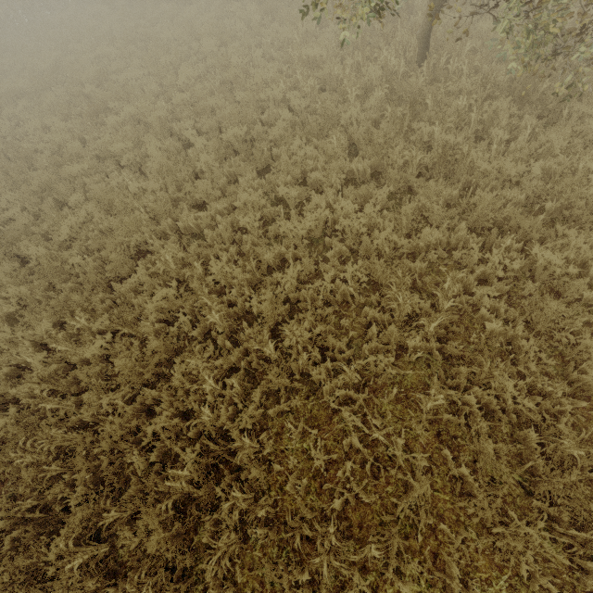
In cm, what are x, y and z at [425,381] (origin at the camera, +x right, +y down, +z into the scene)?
(180, 118, 412)

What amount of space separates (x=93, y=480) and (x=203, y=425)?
1851 mm

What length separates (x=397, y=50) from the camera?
7543mm

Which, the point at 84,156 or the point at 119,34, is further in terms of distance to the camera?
the point at 119,34

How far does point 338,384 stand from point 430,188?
3.82 metres

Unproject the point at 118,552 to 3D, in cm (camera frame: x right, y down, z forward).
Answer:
(-235, 338, 391)

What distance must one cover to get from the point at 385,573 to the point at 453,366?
2.53 metres

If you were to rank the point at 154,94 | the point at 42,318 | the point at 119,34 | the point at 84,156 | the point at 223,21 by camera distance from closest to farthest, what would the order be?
the point at 42,318
the point at 84,156
the point at 154,94
the point at 223,21
the point at 119,34

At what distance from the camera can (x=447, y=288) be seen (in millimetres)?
4344

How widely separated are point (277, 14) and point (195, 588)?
15398 mm

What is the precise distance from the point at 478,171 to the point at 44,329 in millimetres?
8724

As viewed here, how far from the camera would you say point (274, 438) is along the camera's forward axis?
4.18 m

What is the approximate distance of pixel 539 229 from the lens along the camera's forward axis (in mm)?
4551

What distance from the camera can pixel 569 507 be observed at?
321 cm

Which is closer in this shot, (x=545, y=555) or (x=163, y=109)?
(x=545, y=555)

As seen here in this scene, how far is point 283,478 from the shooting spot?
3.91m

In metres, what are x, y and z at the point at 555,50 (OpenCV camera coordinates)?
(4.27, -4.06, 4.89)

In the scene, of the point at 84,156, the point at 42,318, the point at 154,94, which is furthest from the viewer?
the point at 154,94

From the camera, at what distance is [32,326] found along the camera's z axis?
589 cm

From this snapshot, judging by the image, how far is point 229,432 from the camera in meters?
4.36

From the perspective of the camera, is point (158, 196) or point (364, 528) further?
point (158, 196)

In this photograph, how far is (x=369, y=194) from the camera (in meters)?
5.68

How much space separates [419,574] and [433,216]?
4956 mm
